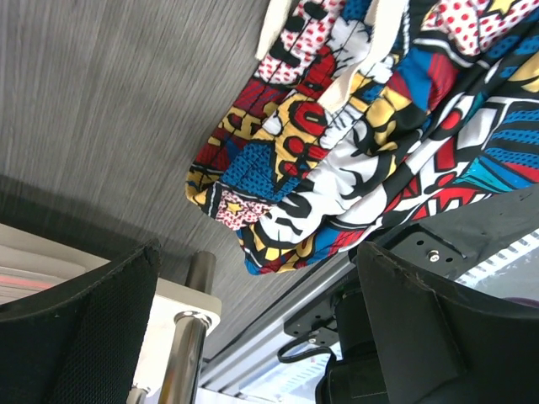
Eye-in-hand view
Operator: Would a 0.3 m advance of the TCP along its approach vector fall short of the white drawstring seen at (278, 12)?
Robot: no
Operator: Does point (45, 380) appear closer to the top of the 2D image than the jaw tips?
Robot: no
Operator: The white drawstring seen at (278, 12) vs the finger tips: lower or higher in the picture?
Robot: higher
